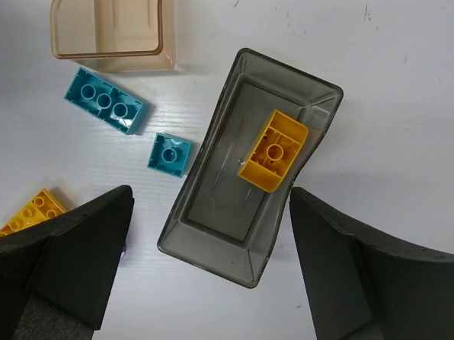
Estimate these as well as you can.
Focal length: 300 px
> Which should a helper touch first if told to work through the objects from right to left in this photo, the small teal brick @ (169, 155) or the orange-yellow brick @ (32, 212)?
the small teal brick
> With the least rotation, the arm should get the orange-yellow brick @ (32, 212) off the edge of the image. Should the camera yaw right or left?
right
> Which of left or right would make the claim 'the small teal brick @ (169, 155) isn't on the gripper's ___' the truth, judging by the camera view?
right
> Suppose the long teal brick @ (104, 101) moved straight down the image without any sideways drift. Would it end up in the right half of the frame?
no
